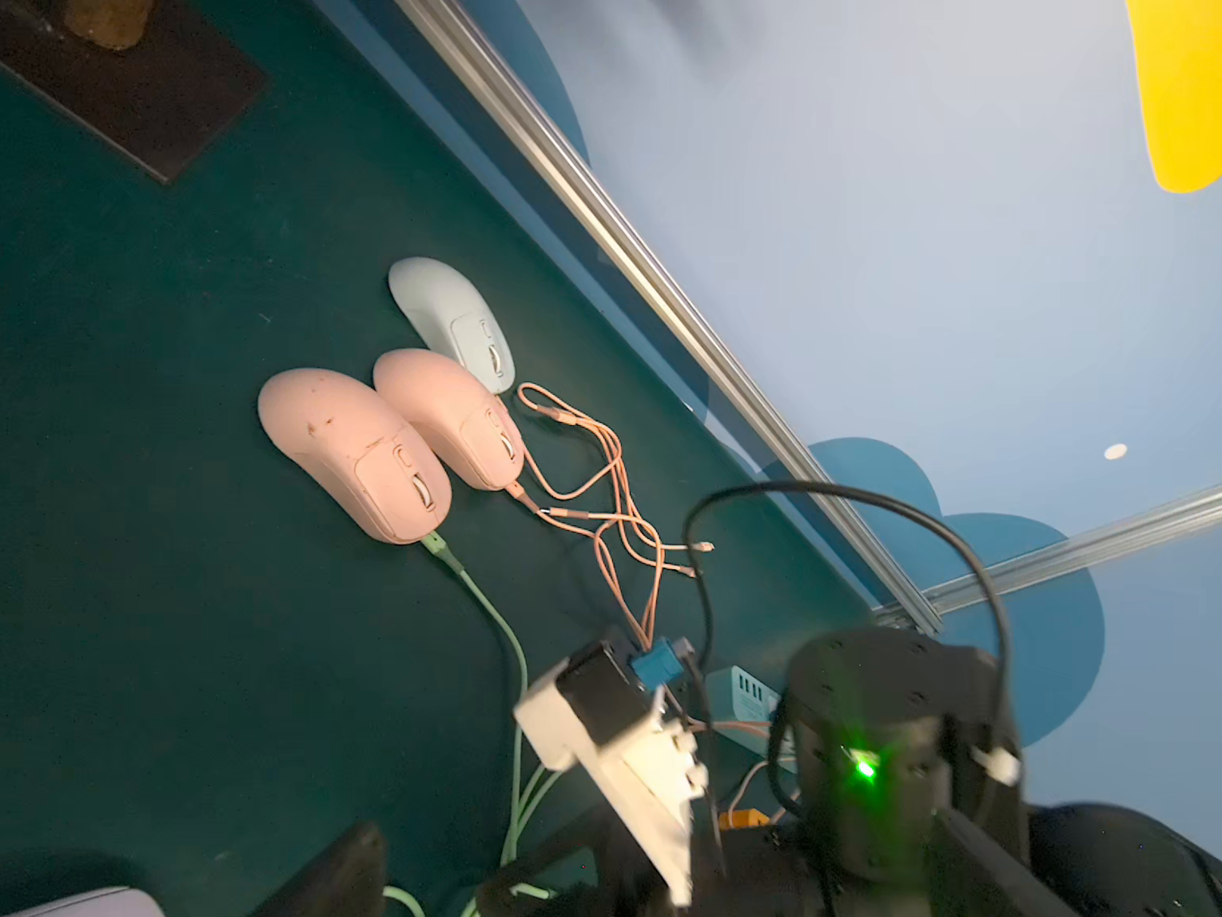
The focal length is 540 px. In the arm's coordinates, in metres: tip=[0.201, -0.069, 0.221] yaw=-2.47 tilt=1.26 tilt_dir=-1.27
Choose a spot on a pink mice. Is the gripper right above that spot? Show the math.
Pink mice: at (357, 457)
Going straight down, the gripper lands at: (244, 884)
Error right in the image ≈ -0.026 m (as if seen from straight overhead; perspective puts the point's pixel right of the landing spot)
Error up in the image ≈ 0.171 m
Image right, in the arm's axes = (cos(yaw), sin(yaw)) = (cos(-2.47), sin(-2.47)) = (-0.783, -0.622)
Image up, in the arm's axes = (-sin(yaw), cos(yaw)) = (0.622, -0.783)
Move = error right × image right + error up × image up = -0.026 × (-0.783, -0.622) + 0.171 × (0.622, -0.783) = (0.127, -0.118) m
New position = tip + move = (0.201, -0.069) + (0.127, -0.118) = (0.328, -0.187) m
Length of the move = √(0.127² + (-0.118)²) = 0.173 m
Lined up (within 0.02 m)? 0.173 ≥ 0.02, so no
